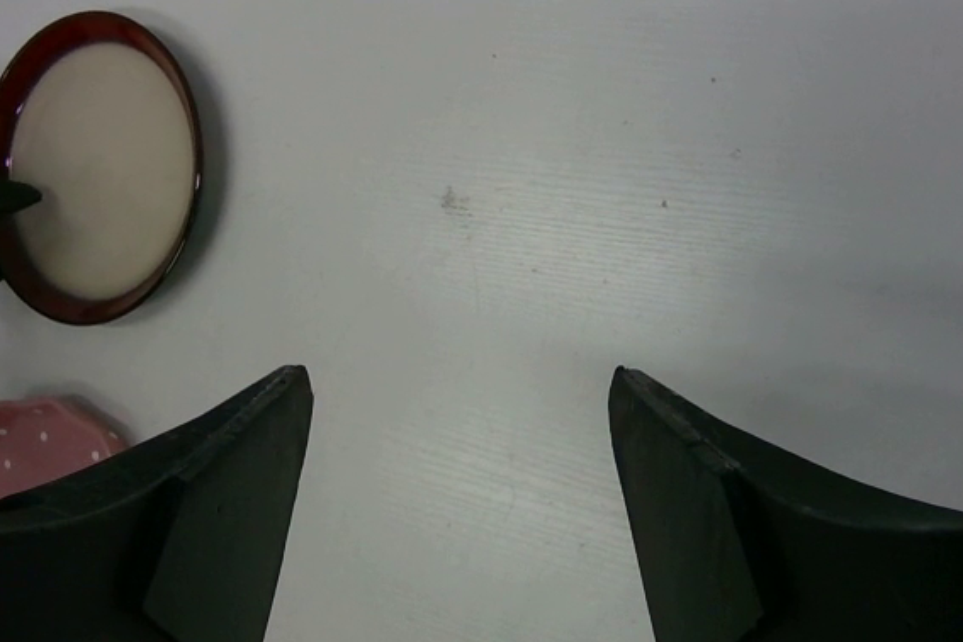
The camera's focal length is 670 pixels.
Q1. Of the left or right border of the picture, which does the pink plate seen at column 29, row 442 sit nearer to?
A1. Left

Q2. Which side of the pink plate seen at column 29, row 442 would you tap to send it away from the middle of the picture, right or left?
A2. Right

